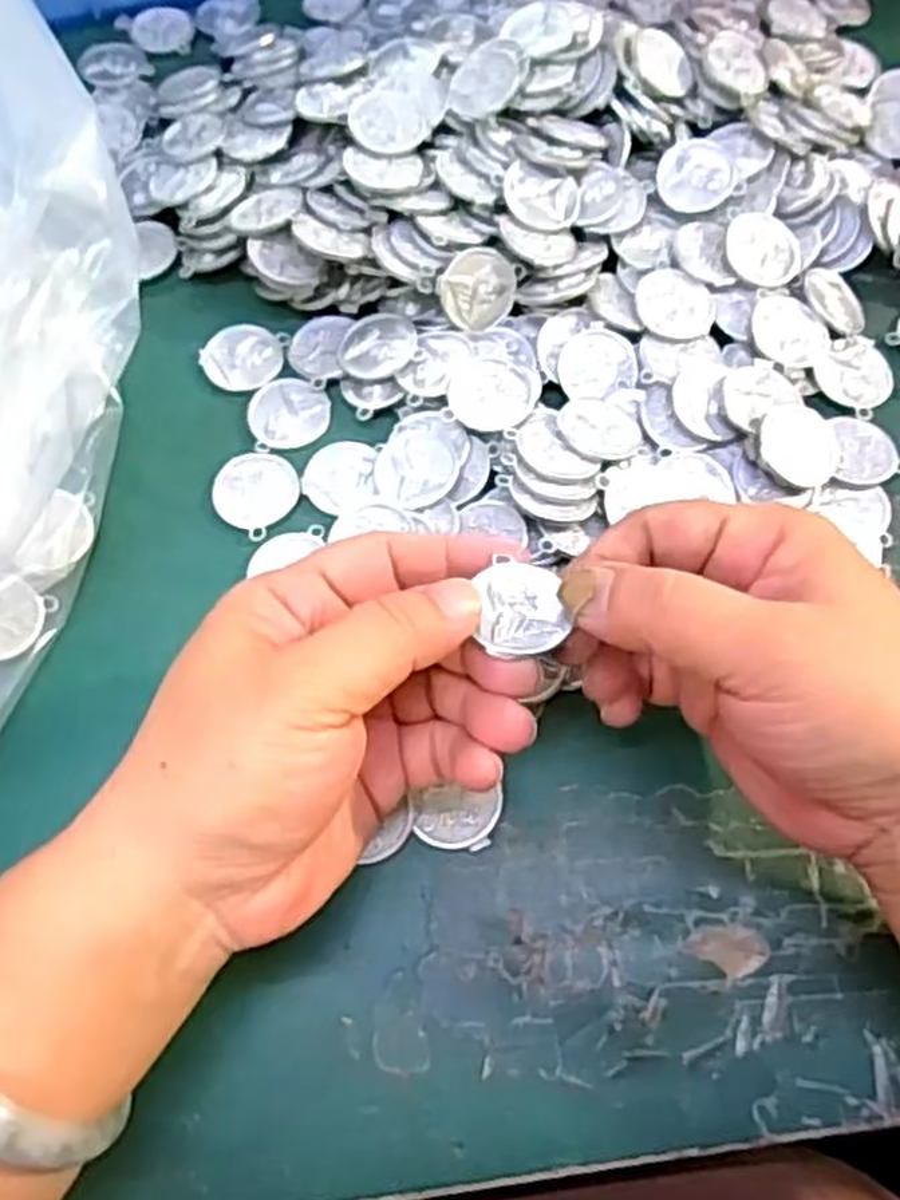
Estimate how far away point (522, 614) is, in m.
0.24
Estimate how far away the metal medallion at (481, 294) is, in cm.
34.9
